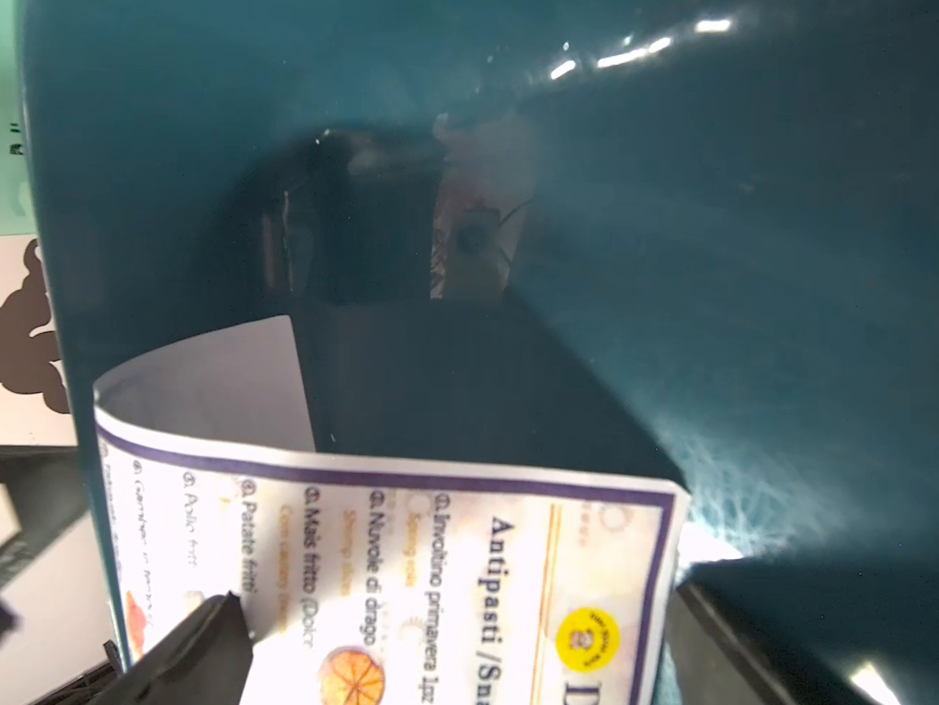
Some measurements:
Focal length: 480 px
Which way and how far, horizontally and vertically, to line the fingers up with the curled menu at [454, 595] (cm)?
left 0.1 centimetres, then up 0.8 centimetres
